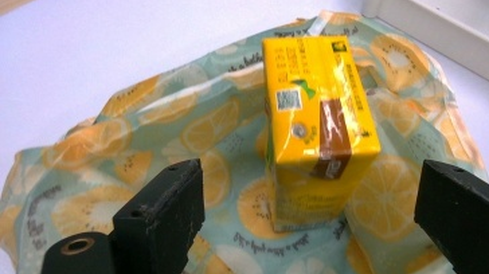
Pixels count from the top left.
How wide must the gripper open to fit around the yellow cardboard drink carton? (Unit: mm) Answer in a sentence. The physical width of the yellow cardboard drink carton comes out to 40 millimeters.
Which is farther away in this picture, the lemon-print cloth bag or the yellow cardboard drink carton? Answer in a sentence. Between the lemon-print cloth bag and the yellow cardboard drink carton, the one lying at greater depth is the lemon-print cloth bag.
